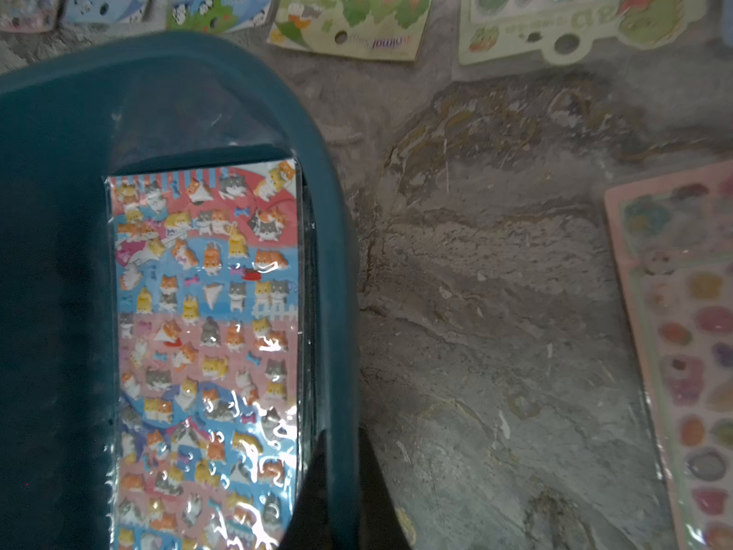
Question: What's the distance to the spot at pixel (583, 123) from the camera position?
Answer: Its depth is about 15.4 cm.

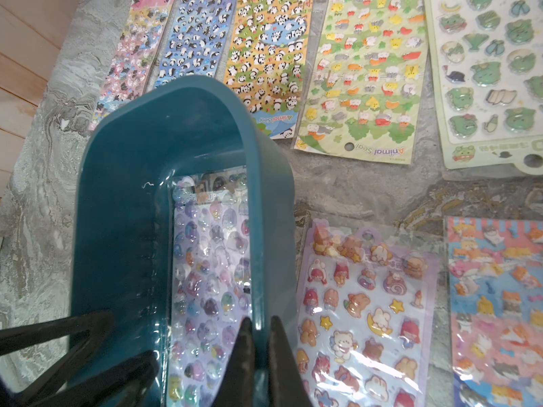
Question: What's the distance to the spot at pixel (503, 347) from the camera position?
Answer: Its depth is about 15.1 cm.

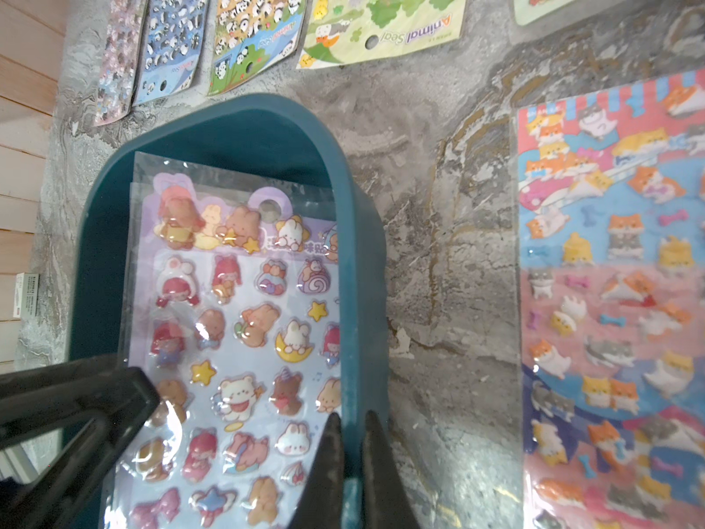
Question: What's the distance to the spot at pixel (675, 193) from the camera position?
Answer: Its depth is about 9.7 cm.

